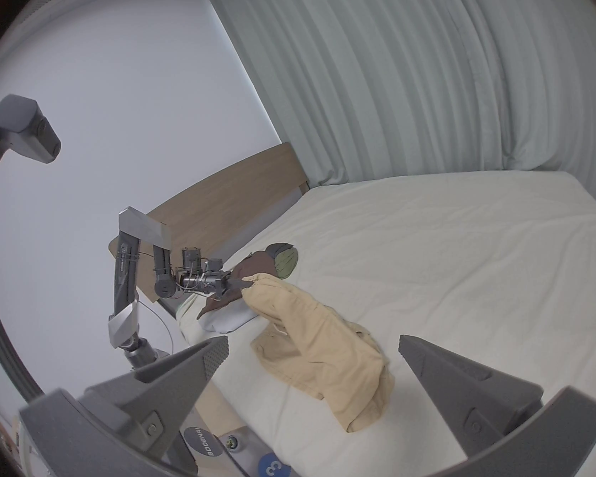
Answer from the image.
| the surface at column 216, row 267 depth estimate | 49.3cm. |
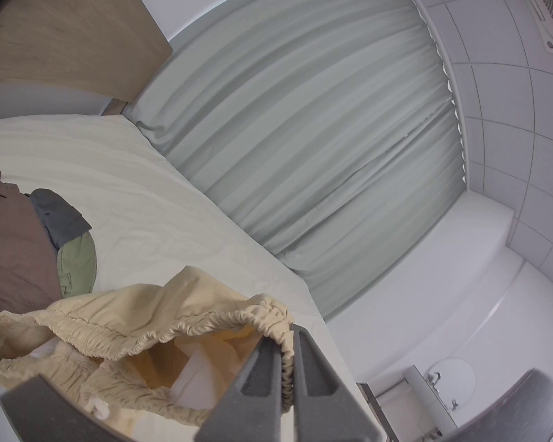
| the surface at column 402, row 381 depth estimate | 130.9cm. |
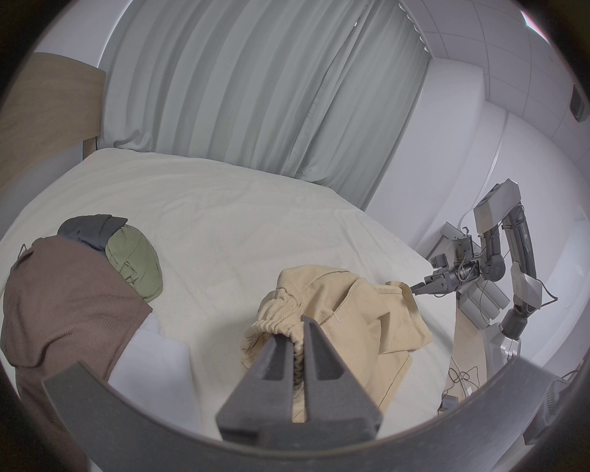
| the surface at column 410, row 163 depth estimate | 162.2cm. |
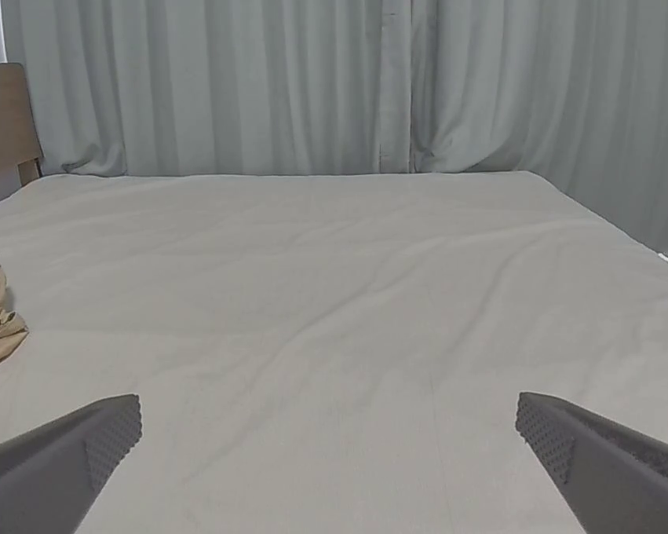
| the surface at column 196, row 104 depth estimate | 134.2cm. |
